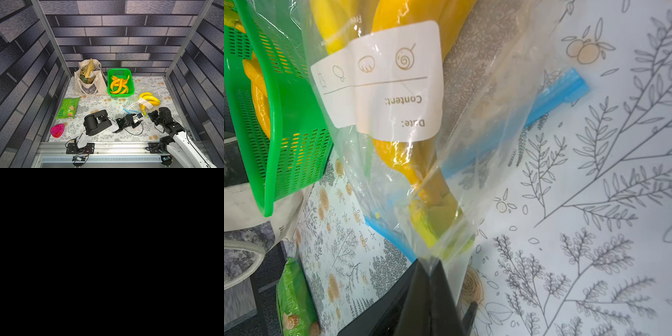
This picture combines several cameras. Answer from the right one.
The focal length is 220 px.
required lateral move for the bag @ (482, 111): right
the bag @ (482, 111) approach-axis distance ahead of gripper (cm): 10
